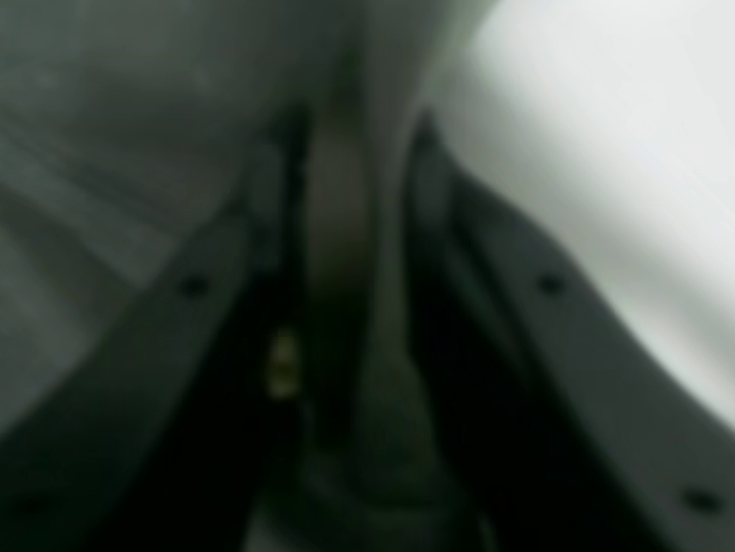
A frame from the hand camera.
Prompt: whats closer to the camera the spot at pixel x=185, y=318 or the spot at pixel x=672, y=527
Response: the spot at pixel x=672, y=527

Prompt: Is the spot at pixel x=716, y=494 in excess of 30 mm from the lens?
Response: yes

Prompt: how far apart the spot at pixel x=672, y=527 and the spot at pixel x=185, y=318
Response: ~46 mm

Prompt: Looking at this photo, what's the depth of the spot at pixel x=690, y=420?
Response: ~65 mm

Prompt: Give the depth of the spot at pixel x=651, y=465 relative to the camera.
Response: ~61 mm

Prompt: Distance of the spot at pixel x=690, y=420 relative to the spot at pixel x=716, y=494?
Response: ~8 mm

